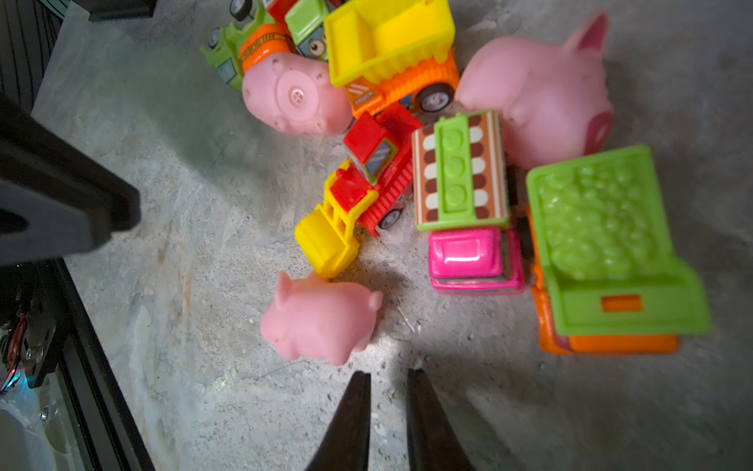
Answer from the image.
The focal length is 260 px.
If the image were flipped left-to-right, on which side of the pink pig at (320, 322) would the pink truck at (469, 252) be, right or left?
left

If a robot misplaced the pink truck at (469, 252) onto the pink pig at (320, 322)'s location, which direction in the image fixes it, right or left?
right

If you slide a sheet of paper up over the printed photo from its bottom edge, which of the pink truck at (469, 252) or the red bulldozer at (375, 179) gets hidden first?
the pink truck

